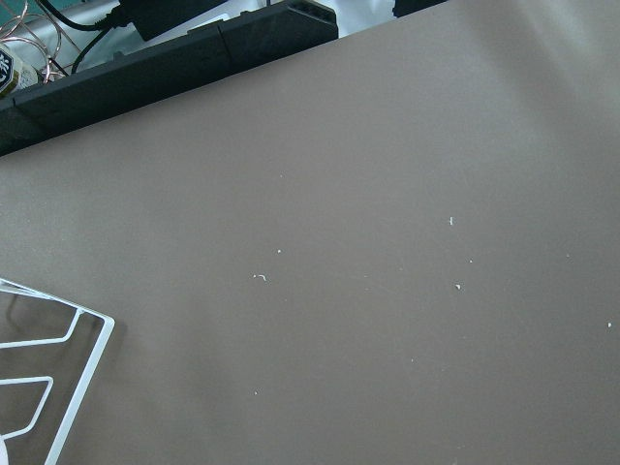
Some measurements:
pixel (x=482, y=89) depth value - 0.409 metres.
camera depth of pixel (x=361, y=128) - 0.406 metres.
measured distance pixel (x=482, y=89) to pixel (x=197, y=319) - 0.323 metres.
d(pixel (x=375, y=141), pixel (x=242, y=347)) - 0.210 metres.
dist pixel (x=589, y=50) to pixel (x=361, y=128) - 0.223 metres.
